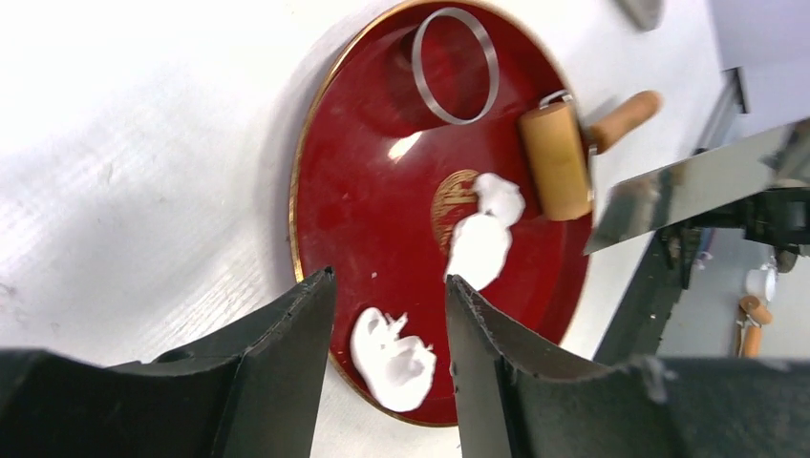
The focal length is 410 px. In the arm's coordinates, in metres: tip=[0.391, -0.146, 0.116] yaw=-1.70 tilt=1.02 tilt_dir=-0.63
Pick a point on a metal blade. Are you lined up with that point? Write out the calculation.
Metal blade: at (727, 174)
Where the gripper would land, going straight down: (280, 257)
Error right in the picture ~ 0.190 m
Error up in the picture ~ 0.048 m
Picture right, in the arm's axes = (cos(yaw), sin(yaw)) = (cos(-1.70), sin(-1.70)) = (-0.129, -0.992)
Picture up, in the arm's axes = (-sin(yaw), cos(yaw)) = (0.992, -0.129)
Move = error right * picture right + error up * picture up = 0.190 * (-0.129, -0.992) + 0.048 * (0.992, -0.129) = (0.023, -0.195) m
New position = tip + move = (0.391, -0.146) + (0.023, -0.195) = (0.414, -0.341) m
Distance to move = sqrt(0.023**2 + (-0.195)**2) = 0.196 m
Lined up (within 0.02 m)? 0.196 >= 0.02, so no
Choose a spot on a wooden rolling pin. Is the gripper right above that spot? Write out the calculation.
Wooden rolling pin: at (546, 124)
Where the gripper would land, going straight down: (280, 257)
Error right in the picture ~ 0.204 m
Error up in the picture ~ 0.097 m
Picture right, in the arm's axes = (cos(yaw), sin(yaw)) = (cos(-1.70), sin(-1.70)) = (-0.129, -0.992)
Picture up, in the arm's axes = (-sin(yaw), cos(yaw)) = (0.992, -0.129)
Move = error right * picture right + error up * picture up = 0.204 * (-0.129, -0.992) + 0.097 * (0.992, -0.129) = (0.070, -0.215) m
New position = tip + move = (0.391, -0.146) + (0.070, -0.215) = (0.461, -0.361) m
Distance to move = sqrt(0.070**2 + (-0.215)**2) = 0.226 m
Lined up (within 0.02 m)? 0.226 >= 0.02, so no
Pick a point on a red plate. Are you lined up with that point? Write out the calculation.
Red plate: at (380, 199)
Where the gripper would land, going straight down: (280, 257)
Error right in the picture ~ 0.068 m
Error up in the picture ~ 0.035 m
Picture right, in the arm's axes = (cos(yaw), sin(yaw)) = (cos(-1.70), sin(-1.70)) = (-0.129, -0.992)
Picture up, in the arm's axes = (-sin(yaw), cos(yaw)) = (0.992, -0.129)
Move = error right * picture right + error up * picture up = 0.068 * (-0.129, -0.992) + 0.035 * (0.992, -0.129) = (0.026, -0.072) m
New position = tip + move = (0.391, -0.146) + (0.026, -0.072) = (0.417, -0.218) m
Distance to move = sqrt(0.026**2 + (-0.072)**2) = 0.077 m
Lined up (within 0.02 m)? 0.077 >= 0.02, so no
